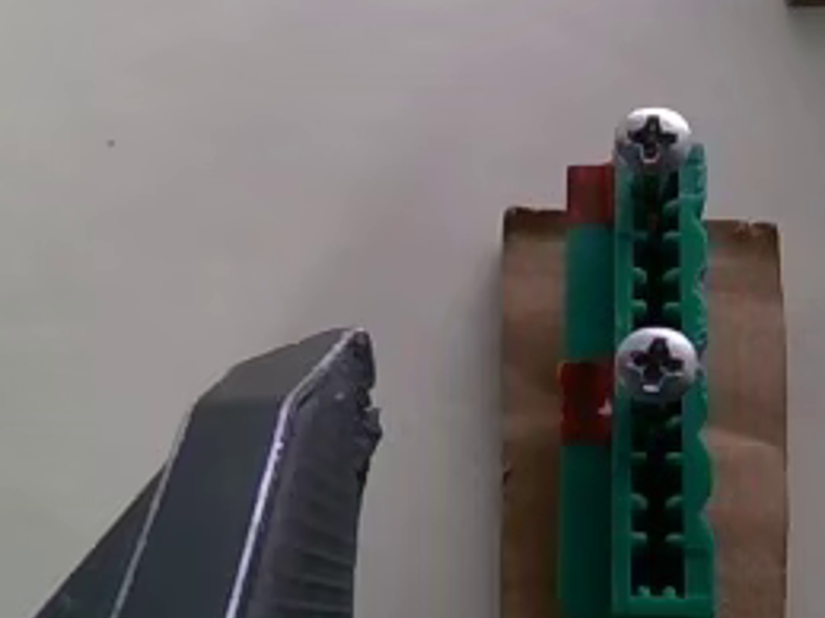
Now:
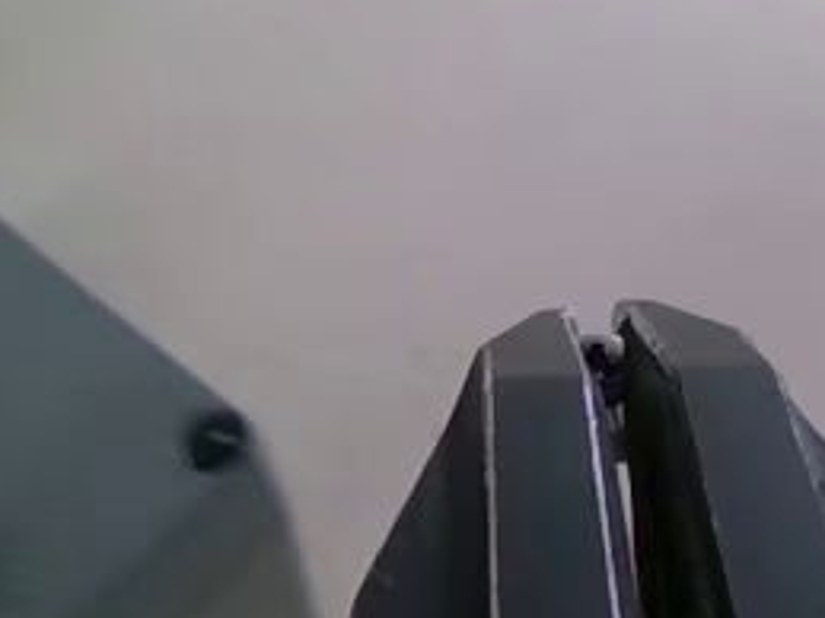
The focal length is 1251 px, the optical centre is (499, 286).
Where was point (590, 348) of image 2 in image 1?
on the gripper
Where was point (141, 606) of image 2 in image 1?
out of view
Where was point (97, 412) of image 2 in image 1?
out of view
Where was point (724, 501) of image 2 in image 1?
on the gripper
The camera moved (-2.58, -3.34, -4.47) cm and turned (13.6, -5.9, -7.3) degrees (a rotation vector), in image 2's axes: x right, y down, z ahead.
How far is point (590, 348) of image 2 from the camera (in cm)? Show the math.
Same point in image 1: it moves with the camera, so can't triangulate
Depth by eye ≈ 9.3 cm
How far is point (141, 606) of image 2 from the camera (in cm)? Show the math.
Same point in image 1: out of view, so can't triangulate
Depth by eye ≈ 13.3 cm
